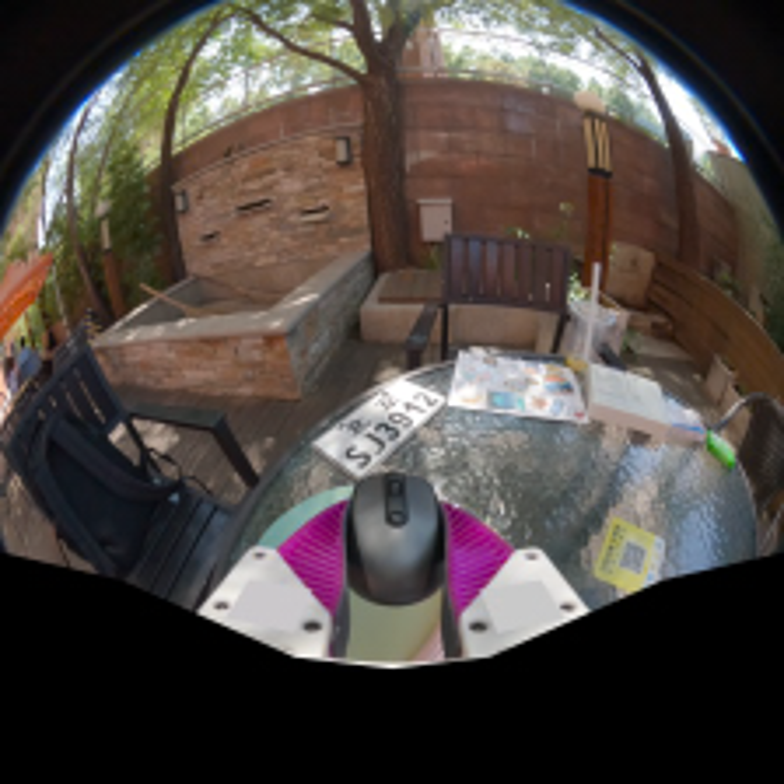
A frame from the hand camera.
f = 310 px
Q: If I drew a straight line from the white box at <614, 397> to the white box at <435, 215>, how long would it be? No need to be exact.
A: Approx. 289 cm.
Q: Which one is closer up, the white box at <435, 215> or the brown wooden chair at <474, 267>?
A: The brown wooden chair.
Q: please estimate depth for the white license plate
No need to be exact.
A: Approx. 41 cm.
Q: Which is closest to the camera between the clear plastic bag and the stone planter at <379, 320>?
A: The clear plastic bag.
